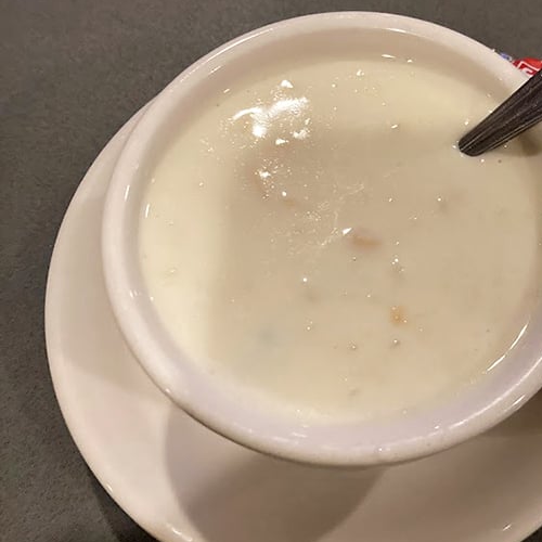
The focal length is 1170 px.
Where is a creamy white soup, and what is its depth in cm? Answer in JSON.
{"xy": [347, 236], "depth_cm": 25.8}
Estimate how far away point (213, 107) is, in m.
0.271
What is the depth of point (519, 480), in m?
0.280
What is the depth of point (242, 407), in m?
0.245
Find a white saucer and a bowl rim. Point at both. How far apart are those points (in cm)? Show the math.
White saucer: pixel (280, 493), depth ≈ 27.9 cm
Bowl rim: pixel (344, 436), depth ≈ 24.0 cm
Gap across the image ≈ 2.6 cm
Depth gap = 27.9 - 24.0 = 3.9 cm
Straight-line distance = √(gap across the image² + depth gap²) = √(2.6² + 3.9²) = 4.7 cm
